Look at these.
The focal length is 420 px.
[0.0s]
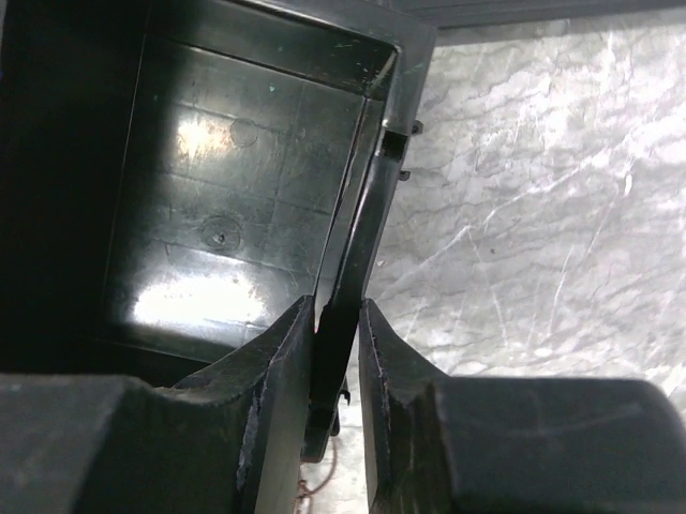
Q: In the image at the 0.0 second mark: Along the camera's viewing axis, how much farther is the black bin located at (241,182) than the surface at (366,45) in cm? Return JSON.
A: {"value_cm": 7.1}
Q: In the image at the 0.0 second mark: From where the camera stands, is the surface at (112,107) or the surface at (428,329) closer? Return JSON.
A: {"value": "surface at (112,107)"}
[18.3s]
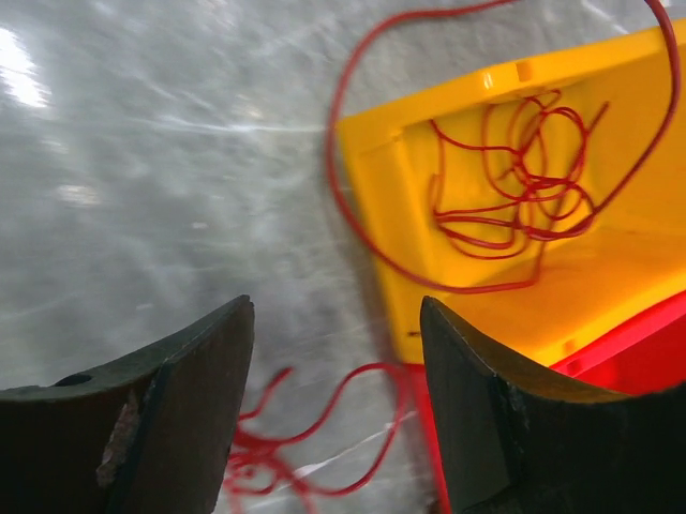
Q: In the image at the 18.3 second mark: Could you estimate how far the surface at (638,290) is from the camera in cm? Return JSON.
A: {"value_cm": 19.6}
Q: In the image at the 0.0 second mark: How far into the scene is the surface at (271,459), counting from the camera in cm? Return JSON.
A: {"value_cm": 8.8}
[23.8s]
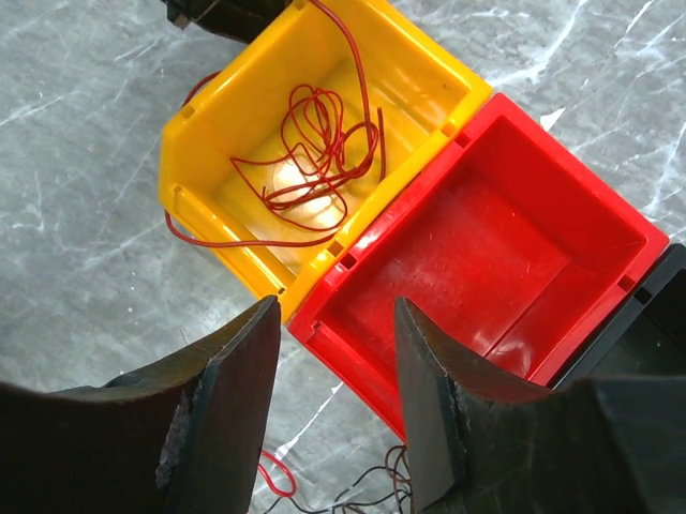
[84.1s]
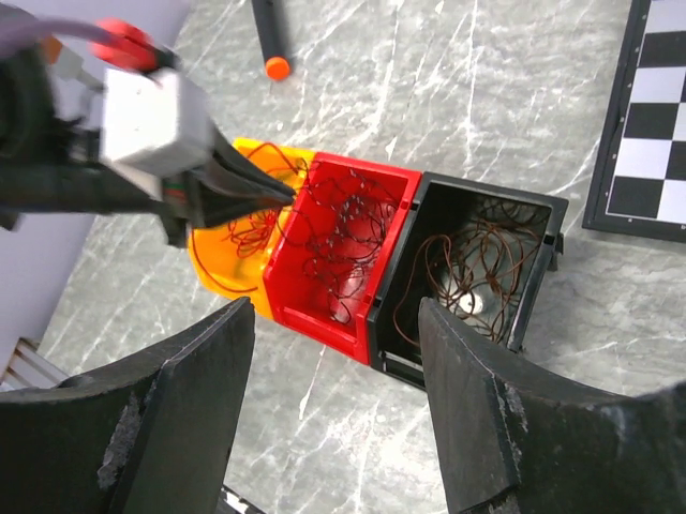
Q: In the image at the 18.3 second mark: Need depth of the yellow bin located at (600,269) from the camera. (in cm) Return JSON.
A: {"value_cm": 22.5}
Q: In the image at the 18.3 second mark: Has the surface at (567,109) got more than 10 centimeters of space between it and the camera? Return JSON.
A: {"value": true}
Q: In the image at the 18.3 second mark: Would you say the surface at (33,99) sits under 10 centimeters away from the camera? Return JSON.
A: {"value": false}
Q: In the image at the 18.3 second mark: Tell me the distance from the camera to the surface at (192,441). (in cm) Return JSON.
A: {"value_cm": 9.5}
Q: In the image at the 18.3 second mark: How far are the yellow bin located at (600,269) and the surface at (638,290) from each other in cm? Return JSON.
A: {"value_cm": 3.0}
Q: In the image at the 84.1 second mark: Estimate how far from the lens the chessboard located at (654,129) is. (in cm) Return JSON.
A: {"value_cm": 35.4}
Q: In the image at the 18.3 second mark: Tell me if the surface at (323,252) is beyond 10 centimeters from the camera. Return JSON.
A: {"value": true}
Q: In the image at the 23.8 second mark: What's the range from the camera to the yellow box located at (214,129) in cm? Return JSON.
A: {"value_cm": 25.3}
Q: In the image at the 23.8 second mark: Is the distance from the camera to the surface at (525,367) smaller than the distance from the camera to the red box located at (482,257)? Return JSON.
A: {"value": true}
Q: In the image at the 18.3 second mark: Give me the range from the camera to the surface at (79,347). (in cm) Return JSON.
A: {"value_cm": 18.5}
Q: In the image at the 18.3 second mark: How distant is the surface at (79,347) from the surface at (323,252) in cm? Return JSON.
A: {"value_cm": 11.8}
